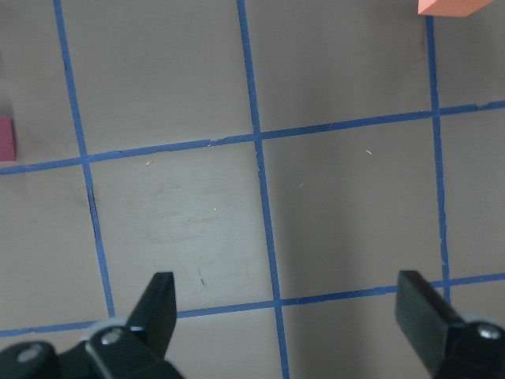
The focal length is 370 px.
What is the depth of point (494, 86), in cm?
48.2
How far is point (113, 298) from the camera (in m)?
0.529
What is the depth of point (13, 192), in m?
0.511
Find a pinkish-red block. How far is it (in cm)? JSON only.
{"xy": [8, 154], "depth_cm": 49.6}
